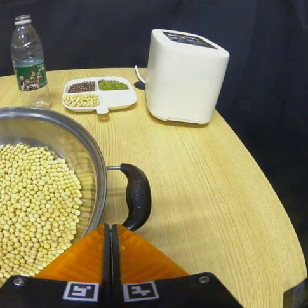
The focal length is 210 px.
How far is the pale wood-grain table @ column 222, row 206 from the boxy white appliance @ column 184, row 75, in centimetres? 21.4 cm
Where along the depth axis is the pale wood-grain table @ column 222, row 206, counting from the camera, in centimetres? 23.5 cm
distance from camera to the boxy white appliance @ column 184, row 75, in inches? 11.3 in
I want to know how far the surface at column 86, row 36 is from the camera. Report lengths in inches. 20.0 in
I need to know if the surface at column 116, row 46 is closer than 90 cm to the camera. yes
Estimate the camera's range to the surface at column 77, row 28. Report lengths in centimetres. 48.0 cm
